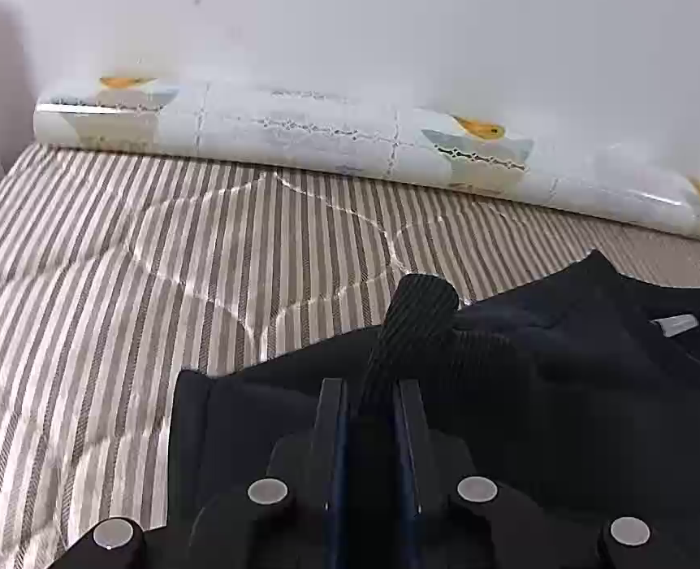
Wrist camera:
Q1. Can you tell how far the spot at pixel (467, 529) is from the camera? Report lengths in inches.
A1. 2.9

Q2. distance the spot at pixel (412, 171) and the striped bed located at (90, 286)
Report lengths in inches.
A2. 8.4

Q3. Guess how far the spot at pixel (242, 15) is from the lens. Report lengths in inches.
A3. 11.5

